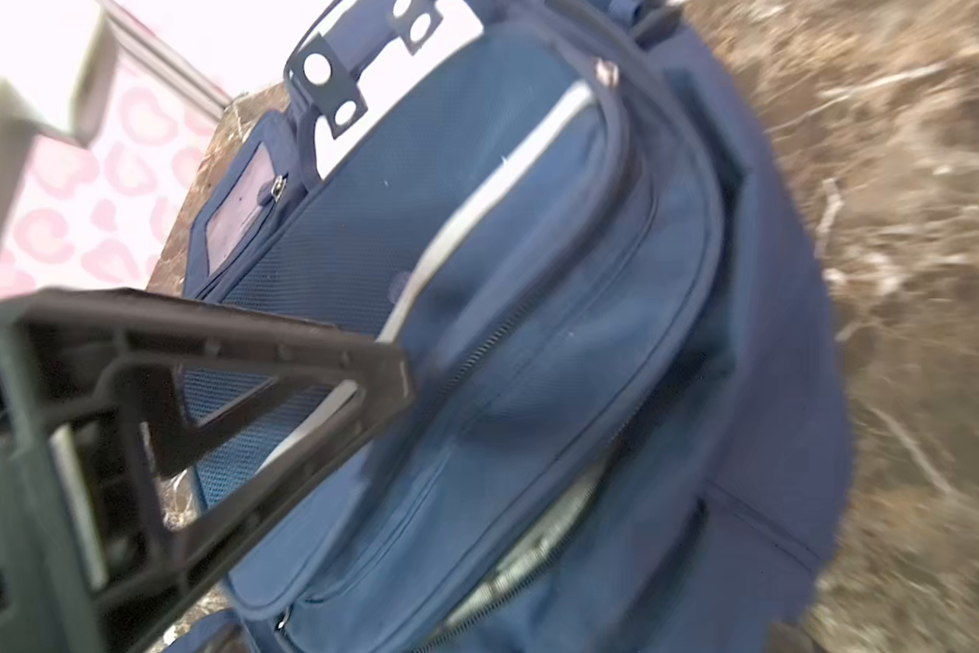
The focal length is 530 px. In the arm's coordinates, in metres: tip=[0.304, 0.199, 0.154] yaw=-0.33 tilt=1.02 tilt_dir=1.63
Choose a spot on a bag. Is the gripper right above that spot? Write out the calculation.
Bag: at (507, 194)
Going straight down, the gripper lands at: (633, 603)
Offset right in the picture ≈ -0.019 m
Offset up in the picture ≈ 0.119 m
Picture right, in the arm's axes = (cos(yaw), sin(yaw)) = (cos(-0.33), sin(-0.33)) = (0.946, -0.324)
Picture up, in the arm's axes = (-sin(yaw), cos(yaw)) = (0.324, 0.946)
Move = offset right × picture right + offset up × picture up = -0.019 × (0.946, -0.324) + 0.119 × (0.324, 0.946) = (0.021, 0.119) m
Goal = tip + move = (0.304, 0.199) + (0.021, 0.119) = (0.325, 0.318) m
Length of the move = √(0.021² + 0.119²) = 0.121 m
Lined up (within 0.02 m)? 0.121 ≥ 0.02, so no
